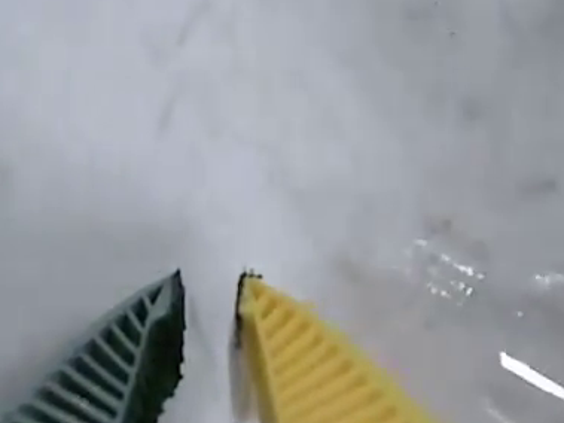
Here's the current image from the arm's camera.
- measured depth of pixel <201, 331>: 6 inches
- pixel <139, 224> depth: 6 inches
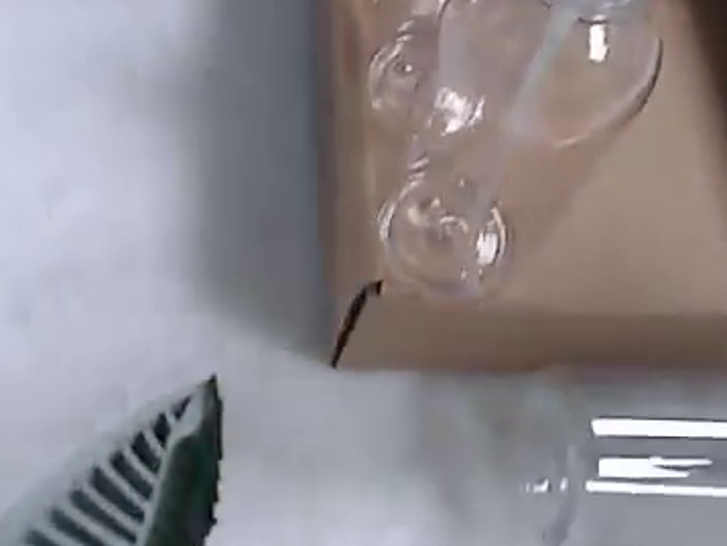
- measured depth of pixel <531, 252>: 11 inches
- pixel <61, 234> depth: 10 inches
